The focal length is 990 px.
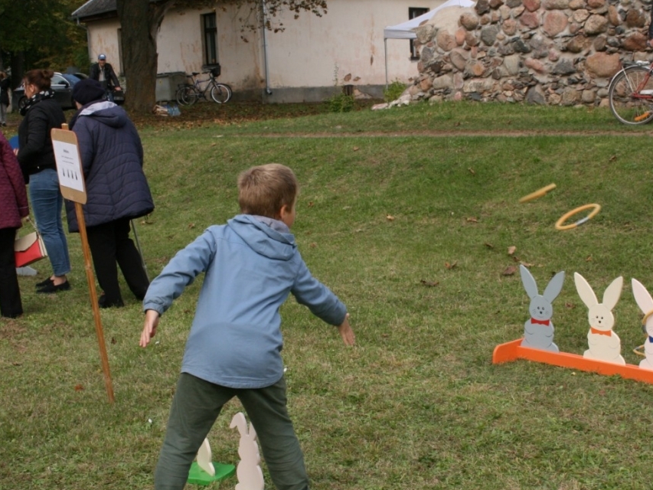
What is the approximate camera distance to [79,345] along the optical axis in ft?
23.1

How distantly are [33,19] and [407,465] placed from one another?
137 feet

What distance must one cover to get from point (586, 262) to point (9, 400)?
500cm

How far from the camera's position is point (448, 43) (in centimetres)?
1798

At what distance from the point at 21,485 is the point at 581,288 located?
3241 millimetres

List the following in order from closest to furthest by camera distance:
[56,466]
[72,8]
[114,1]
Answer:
[56,466] → [114,1] → [72,8]

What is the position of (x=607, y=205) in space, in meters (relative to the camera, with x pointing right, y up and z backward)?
(2.81, 0.39, -9.80)

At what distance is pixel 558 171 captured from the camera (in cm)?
1088

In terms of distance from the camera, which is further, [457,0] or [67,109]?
[67,109]

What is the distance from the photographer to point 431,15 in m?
21.1

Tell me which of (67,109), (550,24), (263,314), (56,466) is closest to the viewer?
(263,314)

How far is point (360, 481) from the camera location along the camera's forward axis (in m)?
4.49

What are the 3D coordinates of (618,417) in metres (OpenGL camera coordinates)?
(1.49, -0.88, -5.02)

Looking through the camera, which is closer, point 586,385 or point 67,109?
point 586,385

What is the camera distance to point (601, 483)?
4.26 m

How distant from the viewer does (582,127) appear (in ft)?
43.0

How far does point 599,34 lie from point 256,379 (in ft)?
43.4

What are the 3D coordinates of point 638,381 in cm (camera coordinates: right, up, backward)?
(176, -77, -552)

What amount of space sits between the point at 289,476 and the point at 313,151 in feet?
34.0

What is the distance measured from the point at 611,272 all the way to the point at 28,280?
5.60 metres

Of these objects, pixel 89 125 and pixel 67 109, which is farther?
pixel 67 109

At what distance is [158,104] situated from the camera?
91.3 feet

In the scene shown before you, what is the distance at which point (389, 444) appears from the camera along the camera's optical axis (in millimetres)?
4885
